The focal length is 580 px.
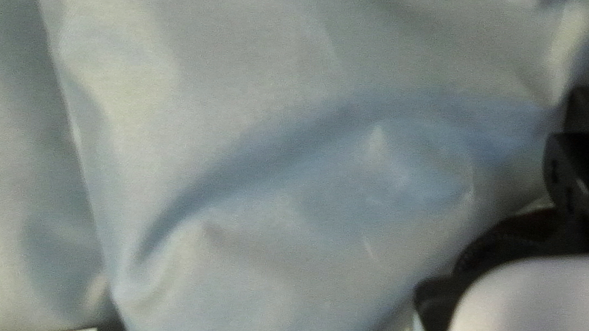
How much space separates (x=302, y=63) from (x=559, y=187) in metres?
0.074

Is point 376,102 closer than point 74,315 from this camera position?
Yes

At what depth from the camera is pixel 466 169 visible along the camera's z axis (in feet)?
0.530

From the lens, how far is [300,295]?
172mm

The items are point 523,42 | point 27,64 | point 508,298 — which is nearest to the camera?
point 508,298

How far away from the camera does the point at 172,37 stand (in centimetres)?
16.3

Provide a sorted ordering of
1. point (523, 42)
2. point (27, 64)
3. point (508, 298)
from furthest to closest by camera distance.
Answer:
point (27, 64) > point (523, 42) > point (508, 298)

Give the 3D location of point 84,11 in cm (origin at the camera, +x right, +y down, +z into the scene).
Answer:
(-5.7, -4.3, 16.8)

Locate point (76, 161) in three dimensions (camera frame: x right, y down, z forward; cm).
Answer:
(-7.0, -0.2, 20.4)

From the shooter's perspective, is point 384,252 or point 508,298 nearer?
point 508,298

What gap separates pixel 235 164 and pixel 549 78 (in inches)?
3.58

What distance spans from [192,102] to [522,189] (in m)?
0.096

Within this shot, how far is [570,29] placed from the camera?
5.77 inches

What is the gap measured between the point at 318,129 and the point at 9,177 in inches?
4.03

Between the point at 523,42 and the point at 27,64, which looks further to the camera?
the point at 27,64

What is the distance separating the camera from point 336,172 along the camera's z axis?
167 mm

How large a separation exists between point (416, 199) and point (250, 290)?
5.4 cm

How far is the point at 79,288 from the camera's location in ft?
0.683

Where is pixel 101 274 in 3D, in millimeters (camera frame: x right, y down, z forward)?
(-63, 36, 210)

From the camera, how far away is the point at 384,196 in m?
0.164

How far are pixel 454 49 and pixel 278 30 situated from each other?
49mm

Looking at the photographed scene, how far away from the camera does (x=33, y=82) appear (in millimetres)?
200

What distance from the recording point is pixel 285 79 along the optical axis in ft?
0.524
